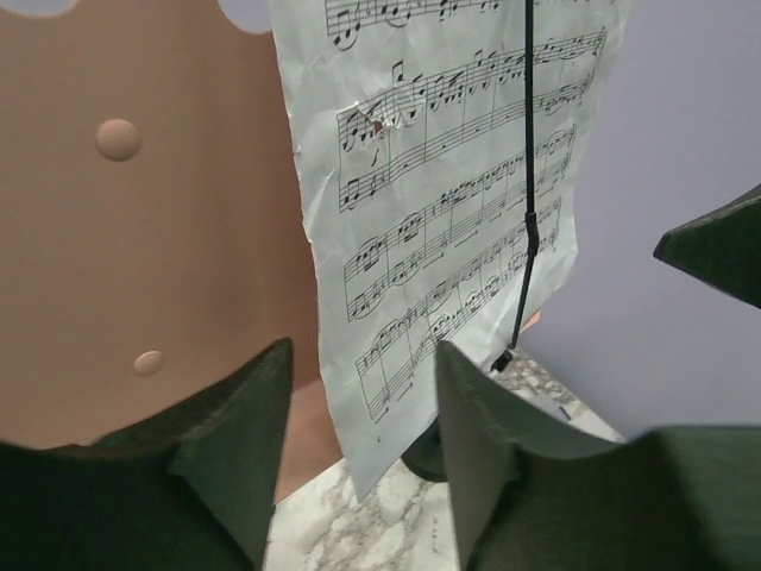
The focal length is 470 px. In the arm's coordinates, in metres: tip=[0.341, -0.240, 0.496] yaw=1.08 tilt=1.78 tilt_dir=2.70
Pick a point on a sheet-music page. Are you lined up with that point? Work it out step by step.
Sheet-music page: pixel (406, 104)
Spot straight below the gripper: (342, 421)
Gap right in the picture ≈ -0.001 m
Gap up in the picture ≈ 0.045 m
Picture right, in the arm's axes = (cos(yaw), sin(yaw)) = (cos(1.08), sin(1.08)) = (0.471, 0.882)
Picture up, in the arm's axes = (-sin(yaw), cos(yaw)) = (-0.882, 0.471)
Move = gap right × picture right + gap up × picture up = -0.001 × (0.471, 0.882) + 0.045 × (-0.882, 0.471) = (-0.040, 0.020) m
Goal = tip + move = (0.341, -0.240) + (-0.040, 0.020) = (0.301, -0.220) m
Distance to move = √((-0.040)² + 0.020²) = 0.045 m
Lined up (within 0.02 m)? 0.045 ≥ 0.02, so no
